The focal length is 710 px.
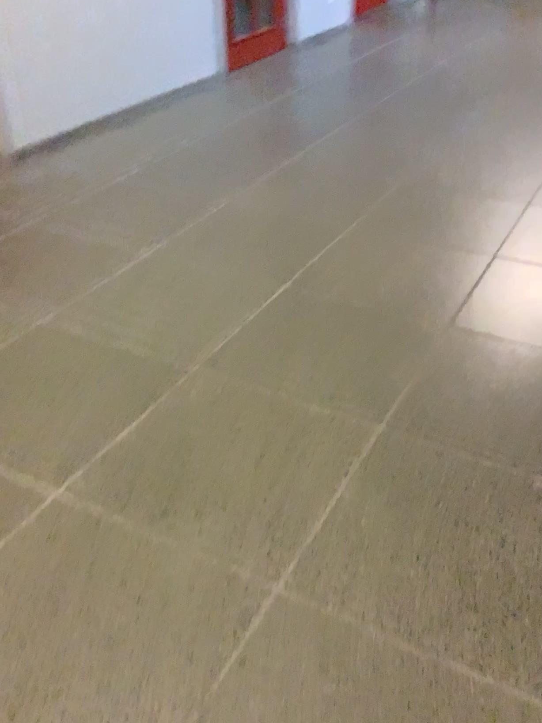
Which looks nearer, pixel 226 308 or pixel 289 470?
pixel 289 470

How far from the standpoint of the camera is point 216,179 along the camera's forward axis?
3975mm

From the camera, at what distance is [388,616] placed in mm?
1603

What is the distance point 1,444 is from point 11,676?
788 mm

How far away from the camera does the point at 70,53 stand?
4.38 metres

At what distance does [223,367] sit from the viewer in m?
2.44

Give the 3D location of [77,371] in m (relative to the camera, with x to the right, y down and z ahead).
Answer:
(-0.66, 0.03, 2.44)

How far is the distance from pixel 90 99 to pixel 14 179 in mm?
979

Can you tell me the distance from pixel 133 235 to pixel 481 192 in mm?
1848

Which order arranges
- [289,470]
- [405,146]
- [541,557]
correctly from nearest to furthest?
[541,557] → [289,470] → [405,146]

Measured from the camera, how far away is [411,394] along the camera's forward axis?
2.30 m

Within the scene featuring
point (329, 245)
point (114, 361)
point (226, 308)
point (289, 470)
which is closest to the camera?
point (289, 470)

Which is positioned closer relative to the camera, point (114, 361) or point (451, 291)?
point (114, 361)

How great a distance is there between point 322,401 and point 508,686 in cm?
104

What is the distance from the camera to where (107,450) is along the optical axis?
6.85ft

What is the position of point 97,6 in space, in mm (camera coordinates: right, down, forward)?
(-1092, -2230, 4507)

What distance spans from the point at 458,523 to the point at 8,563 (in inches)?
45.2

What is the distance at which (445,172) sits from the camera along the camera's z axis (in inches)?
159

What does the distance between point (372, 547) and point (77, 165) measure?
10.5ft

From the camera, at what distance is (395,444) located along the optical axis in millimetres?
2101

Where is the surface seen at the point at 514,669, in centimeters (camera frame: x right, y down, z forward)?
(52, 66, 149)

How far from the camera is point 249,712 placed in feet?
4.65

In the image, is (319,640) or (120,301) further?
(120,301)
